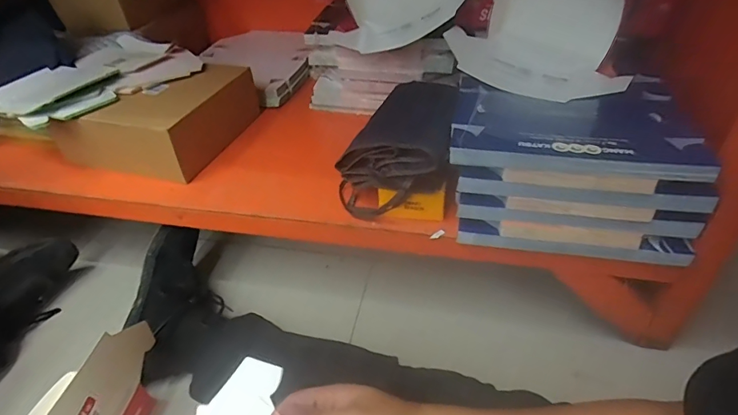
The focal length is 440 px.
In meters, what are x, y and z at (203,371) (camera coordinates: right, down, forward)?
(-0.245, 0.242, 0.651)

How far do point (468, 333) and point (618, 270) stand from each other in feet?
0.835

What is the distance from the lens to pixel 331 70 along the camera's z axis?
854 millimetres

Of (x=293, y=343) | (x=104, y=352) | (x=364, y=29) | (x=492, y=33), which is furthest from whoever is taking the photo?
(x=364, y=29)

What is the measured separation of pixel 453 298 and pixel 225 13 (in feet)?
3.131

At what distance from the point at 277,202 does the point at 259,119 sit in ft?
0.872

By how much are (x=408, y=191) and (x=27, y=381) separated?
0.670 metres

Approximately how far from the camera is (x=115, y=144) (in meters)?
0.711

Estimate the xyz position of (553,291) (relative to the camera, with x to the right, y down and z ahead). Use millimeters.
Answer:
(299, 137, 715)

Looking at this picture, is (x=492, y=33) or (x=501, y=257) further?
(x=492, y=33)

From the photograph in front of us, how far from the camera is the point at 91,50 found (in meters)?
0.899

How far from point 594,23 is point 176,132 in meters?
0.671

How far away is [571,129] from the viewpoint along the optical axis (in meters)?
0.537

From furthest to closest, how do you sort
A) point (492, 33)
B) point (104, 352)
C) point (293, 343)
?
point (492, 33) → point (293, 343) → point (104, 352)

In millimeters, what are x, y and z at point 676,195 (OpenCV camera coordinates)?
(344, -14, 494)

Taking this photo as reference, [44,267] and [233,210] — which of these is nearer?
[233,210]

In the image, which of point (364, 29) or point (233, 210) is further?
point (364, 29)

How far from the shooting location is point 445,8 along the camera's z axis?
30.16 inches

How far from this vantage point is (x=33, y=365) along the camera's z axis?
0.711 m

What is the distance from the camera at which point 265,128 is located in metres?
0.834

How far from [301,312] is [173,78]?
18.91 inches

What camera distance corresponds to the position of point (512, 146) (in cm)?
51.2

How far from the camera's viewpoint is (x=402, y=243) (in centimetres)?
62.6
